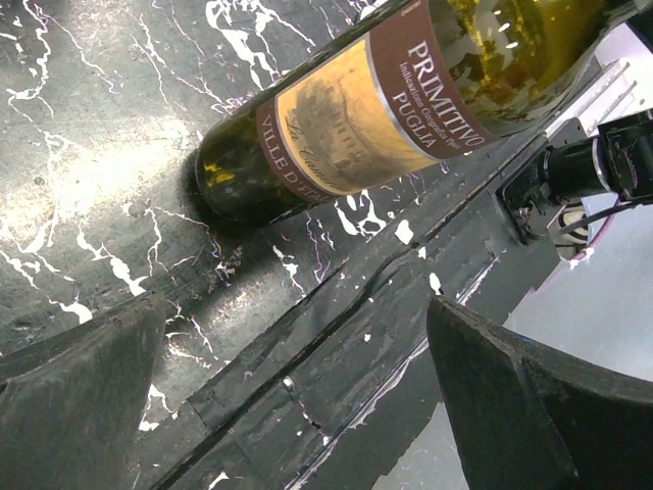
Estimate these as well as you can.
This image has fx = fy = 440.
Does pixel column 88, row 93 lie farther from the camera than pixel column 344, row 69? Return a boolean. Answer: true
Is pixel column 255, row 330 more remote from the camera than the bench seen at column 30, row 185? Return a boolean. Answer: true
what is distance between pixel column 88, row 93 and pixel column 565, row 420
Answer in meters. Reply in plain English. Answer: Measured in 3D, the distance from pixel column 88, row 93 to pixel column 565, row 420 is 0.29 m.
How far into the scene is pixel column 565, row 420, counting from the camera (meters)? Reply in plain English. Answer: The distance from the camera to pixel column 565, row 420 is 0.07 m.
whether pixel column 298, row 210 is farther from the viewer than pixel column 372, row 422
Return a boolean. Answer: false
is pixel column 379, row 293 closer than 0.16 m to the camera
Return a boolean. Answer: false
